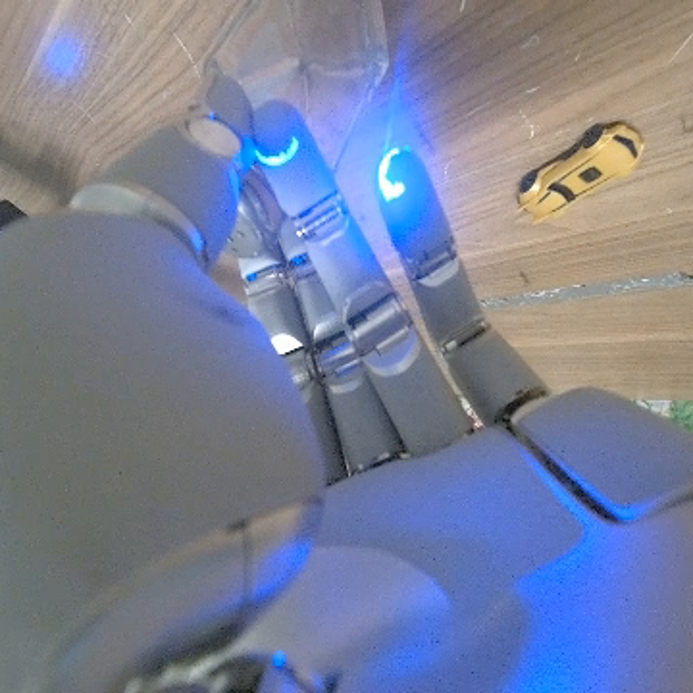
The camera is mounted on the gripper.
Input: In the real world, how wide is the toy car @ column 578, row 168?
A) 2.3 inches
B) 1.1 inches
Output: B) 1.1 inches
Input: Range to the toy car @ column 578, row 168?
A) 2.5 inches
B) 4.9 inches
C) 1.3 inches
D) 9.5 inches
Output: D) 9.5 inches
